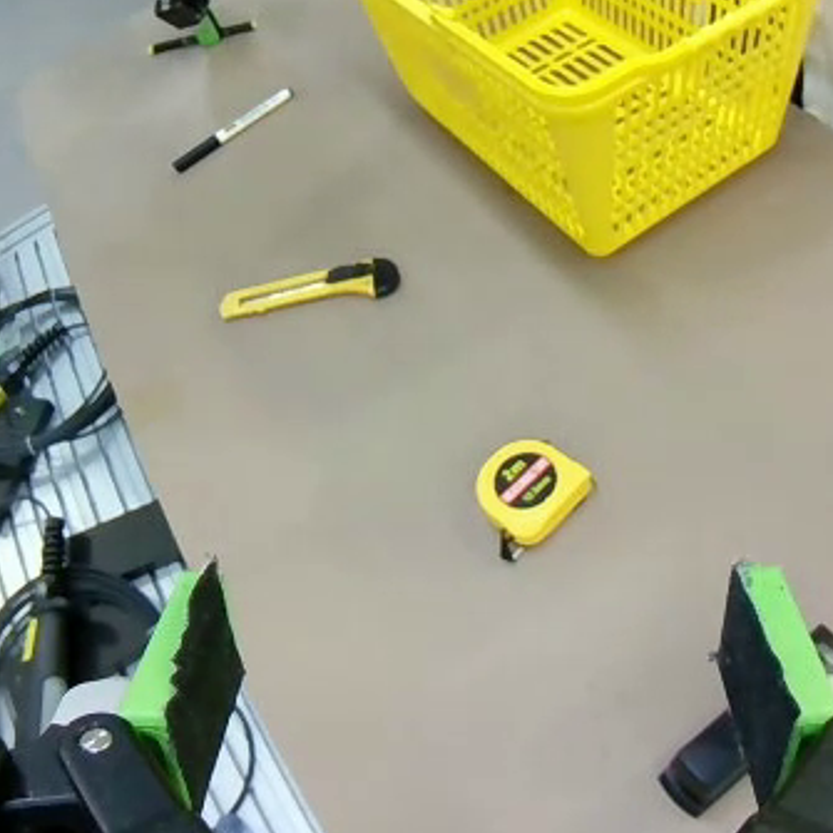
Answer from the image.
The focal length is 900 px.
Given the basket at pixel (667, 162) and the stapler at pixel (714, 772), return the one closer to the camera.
the stapler

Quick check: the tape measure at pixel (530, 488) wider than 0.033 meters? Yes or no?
yes

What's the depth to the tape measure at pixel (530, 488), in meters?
around 0.532 meters

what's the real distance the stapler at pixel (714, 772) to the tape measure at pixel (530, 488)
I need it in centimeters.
around 20.0 centimeters

